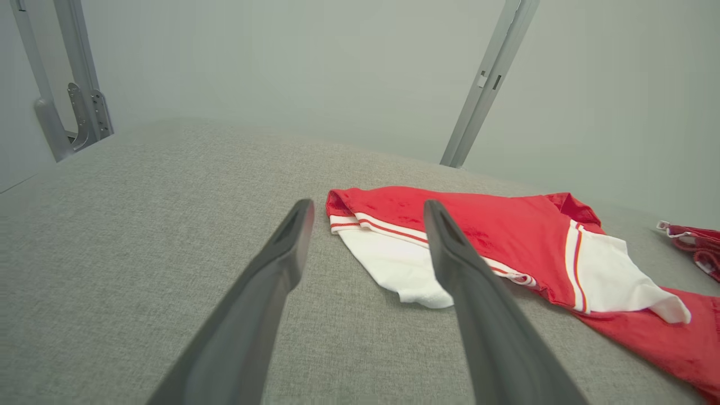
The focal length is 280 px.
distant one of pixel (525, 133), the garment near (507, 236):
Pixel (525, 133)
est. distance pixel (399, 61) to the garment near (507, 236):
0.410 m
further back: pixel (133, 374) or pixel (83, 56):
Pixel (83, 56)
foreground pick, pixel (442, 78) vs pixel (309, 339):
Pixel (309, 339)
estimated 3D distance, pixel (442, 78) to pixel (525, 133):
0.240 m
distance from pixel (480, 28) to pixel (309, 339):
0.578 m
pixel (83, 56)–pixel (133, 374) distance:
0.799 m
